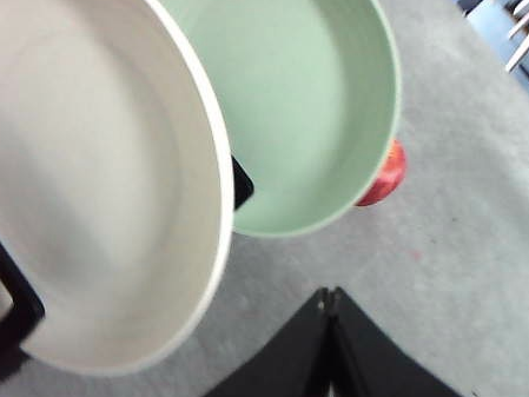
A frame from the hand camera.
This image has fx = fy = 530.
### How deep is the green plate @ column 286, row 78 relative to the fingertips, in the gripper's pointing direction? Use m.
Still 0.258m.

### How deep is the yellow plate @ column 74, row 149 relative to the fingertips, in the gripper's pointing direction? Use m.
Still 0.162m.

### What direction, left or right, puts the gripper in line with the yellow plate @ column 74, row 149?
Left.

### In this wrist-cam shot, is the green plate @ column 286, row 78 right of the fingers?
Nope

